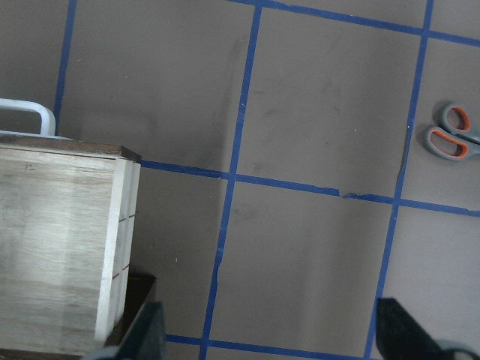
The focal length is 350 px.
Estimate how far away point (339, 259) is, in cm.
49.9
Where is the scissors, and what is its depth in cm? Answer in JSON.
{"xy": [463, 135], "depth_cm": 48.7}
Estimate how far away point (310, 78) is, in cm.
47.9
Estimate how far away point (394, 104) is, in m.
0.488
